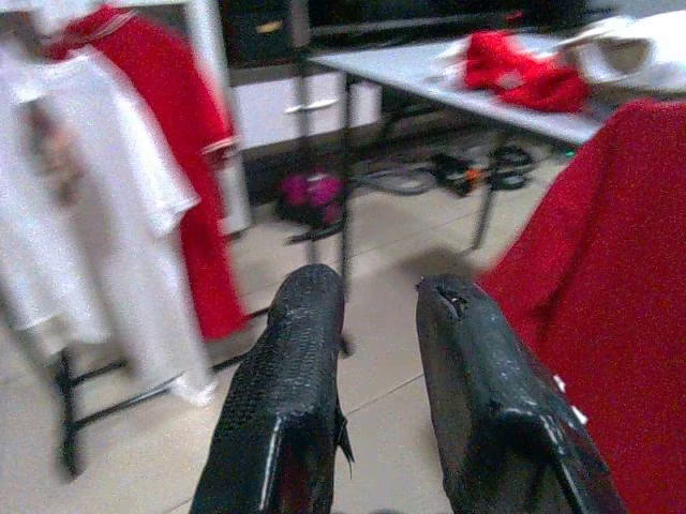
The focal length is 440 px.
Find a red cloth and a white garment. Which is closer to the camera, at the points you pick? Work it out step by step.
Red cloth: at (527, 80), depth ≈ 62.0 cm
White garment: at (134, 192), depth ≈ 71.7 cm
Compare the depths: 62.0 < 71.7
Closer: red cloth
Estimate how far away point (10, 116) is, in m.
0.623
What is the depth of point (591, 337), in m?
0.341
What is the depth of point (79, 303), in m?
0.799
